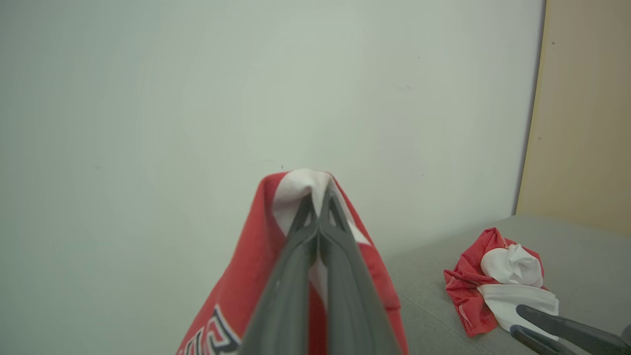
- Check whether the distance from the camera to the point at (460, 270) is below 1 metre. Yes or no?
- Yes.
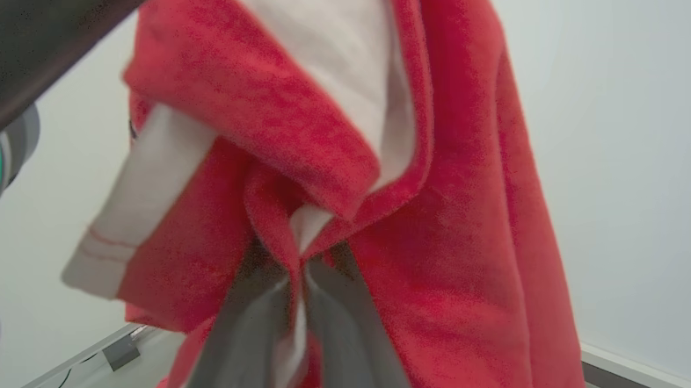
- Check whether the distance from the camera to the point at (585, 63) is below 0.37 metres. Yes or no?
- No.
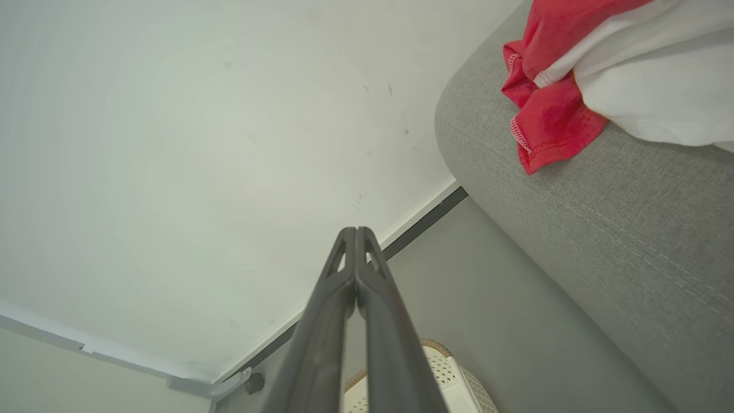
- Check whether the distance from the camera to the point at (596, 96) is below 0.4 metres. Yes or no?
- Yes.
